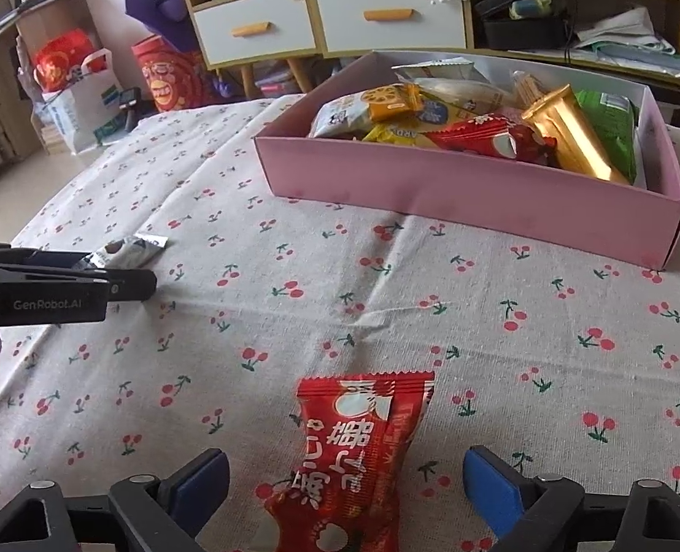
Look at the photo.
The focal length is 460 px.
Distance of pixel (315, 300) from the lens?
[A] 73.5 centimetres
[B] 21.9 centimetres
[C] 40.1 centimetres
[B]
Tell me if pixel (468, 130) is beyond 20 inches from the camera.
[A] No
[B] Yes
[A]
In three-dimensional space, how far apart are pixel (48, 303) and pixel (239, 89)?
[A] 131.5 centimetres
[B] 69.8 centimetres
[A]
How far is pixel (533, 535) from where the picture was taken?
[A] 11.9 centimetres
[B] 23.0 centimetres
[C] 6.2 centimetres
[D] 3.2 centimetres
[C]
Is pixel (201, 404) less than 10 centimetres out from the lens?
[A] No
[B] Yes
[A]
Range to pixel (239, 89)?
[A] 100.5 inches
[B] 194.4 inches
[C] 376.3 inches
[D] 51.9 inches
[D]
